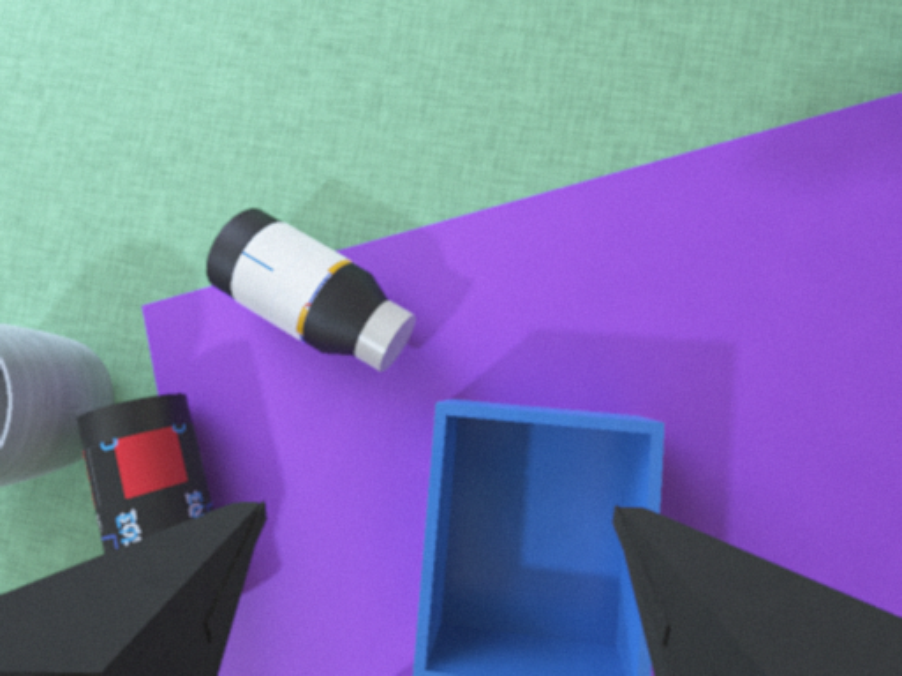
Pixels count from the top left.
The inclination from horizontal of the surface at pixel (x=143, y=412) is 44°.
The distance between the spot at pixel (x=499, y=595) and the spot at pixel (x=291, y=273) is 7 in.
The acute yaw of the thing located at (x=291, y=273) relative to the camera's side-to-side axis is 31°.
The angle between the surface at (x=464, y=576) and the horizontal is 0°.
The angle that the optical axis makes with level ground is 81°.
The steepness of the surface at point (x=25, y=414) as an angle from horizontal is 90°.
